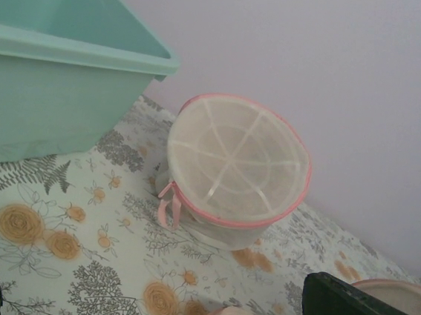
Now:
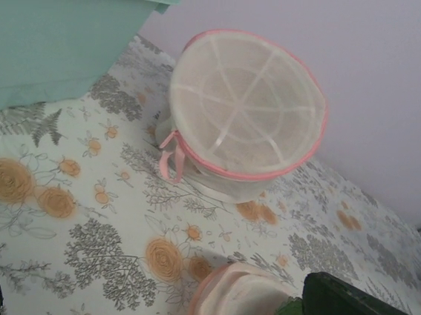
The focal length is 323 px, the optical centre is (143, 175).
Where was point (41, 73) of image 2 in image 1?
[55, 130]
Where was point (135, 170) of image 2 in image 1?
[135, 217]
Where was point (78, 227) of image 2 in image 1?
[81, 268]
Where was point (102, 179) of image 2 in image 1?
[105, 225]
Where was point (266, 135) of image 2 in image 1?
[255, 186]
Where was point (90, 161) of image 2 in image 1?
[94, 208]
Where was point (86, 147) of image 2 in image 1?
[91, 195]
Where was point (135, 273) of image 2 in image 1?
[133, 314]
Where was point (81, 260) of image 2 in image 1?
[83, 299]
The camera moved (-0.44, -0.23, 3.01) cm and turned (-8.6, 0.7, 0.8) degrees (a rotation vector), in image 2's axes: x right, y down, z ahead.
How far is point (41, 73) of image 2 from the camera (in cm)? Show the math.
Match in image 1: (55, 130)
Lens distortion: small
Corrected for the turn = (55, 130) rotated by (8.6, -0.7, -0.8) degrees = (47, 80)
Disparity in y = 80 − 73 = 7 px, too small to triangulate
Depth by eye ≈ 25.2 cm
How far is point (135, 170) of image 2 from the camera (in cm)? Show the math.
Match in image 1: (135, 217)
Lens distortion: small
Corrected for the turn = (135, 217) rotated by (8.6, -0.7, -0.8) degrees = (131, 168)
Disparity in x = 131 − 135 = -4 px, too small to triangulate
Depth by eye ≈ 32.8 cm
